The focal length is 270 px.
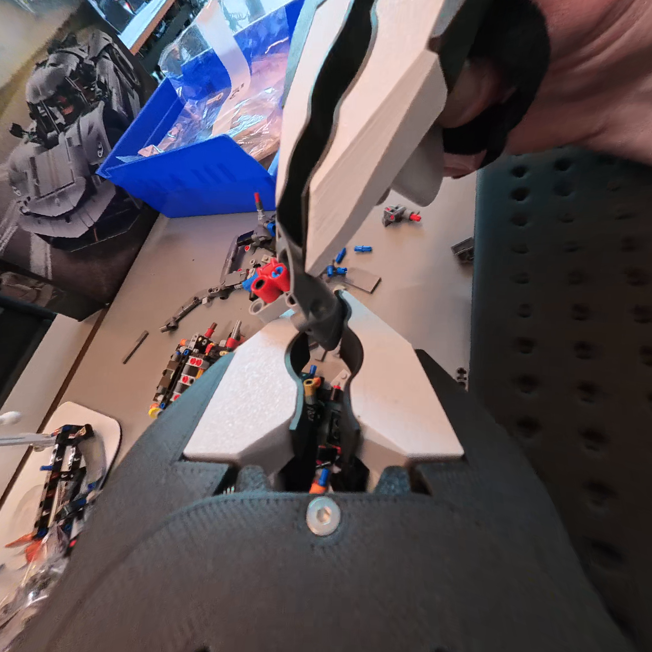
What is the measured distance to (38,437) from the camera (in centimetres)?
30.4

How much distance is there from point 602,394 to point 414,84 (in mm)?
155

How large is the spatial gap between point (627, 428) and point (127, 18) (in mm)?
4249

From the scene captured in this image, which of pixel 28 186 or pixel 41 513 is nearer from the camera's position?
pixel 41 513

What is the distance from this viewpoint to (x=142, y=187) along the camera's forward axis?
37.9cm

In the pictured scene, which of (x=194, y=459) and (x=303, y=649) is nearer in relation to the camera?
(x=303, y=649)

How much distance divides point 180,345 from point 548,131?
32.7cm

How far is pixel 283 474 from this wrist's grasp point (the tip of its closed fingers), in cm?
12.5

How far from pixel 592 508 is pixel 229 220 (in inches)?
16.55

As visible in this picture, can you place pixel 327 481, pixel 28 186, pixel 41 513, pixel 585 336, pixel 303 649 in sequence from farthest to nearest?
pixel 28 186 > pixel 41 513 > pixel 327 481 > pixel 585 336 > pixel 303 649

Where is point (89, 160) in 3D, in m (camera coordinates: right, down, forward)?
(-0.343, -0.240, 0.398)

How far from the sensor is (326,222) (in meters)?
0.086

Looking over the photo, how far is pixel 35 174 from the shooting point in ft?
1.149

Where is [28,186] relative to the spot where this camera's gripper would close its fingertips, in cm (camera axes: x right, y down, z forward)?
(-37.6, -16.0, 19.4)

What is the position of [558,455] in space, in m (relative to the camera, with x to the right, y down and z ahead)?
(0.108, 0.060, 0.127)

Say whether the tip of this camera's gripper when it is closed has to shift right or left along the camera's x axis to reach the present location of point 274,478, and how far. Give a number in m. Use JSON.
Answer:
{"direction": "left", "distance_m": 0.036}

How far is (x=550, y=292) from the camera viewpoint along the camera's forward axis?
0.155 metres

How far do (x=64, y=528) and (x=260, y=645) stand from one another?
33.8 cm

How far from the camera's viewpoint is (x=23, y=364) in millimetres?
961

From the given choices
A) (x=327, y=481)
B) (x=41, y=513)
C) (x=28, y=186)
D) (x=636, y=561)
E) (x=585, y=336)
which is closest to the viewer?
(x=636, y=561)

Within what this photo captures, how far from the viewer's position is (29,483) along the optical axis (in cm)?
32.3

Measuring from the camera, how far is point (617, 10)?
0.097m

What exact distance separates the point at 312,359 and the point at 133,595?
19.1 cm

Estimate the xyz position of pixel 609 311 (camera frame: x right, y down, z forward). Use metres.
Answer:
(0.146, -0.007, 0.141)

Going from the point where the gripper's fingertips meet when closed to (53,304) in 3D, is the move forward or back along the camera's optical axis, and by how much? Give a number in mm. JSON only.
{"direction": "forward", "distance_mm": 252}

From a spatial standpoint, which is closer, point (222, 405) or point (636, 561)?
point (222, 405)

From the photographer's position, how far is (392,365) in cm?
8.9
